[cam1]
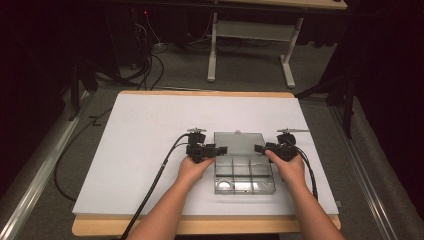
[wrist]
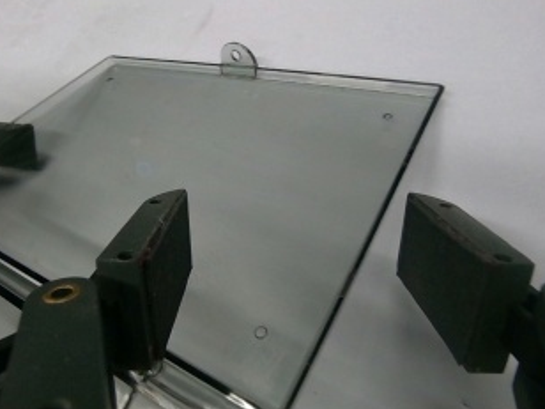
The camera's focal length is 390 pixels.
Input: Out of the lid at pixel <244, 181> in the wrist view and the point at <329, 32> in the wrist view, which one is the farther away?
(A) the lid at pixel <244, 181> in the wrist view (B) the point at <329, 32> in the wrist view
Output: B
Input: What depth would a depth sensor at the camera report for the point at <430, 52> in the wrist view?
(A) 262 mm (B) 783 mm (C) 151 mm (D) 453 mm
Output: C
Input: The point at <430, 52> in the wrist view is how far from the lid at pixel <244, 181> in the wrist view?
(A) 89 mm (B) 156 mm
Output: A
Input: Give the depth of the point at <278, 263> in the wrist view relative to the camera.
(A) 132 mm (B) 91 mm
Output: A
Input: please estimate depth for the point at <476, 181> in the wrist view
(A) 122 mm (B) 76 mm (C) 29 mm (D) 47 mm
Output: A
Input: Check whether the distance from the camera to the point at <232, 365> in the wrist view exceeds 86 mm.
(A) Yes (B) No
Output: A
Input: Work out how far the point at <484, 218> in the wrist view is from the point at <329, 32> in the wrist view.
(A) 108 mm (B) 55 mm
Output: A
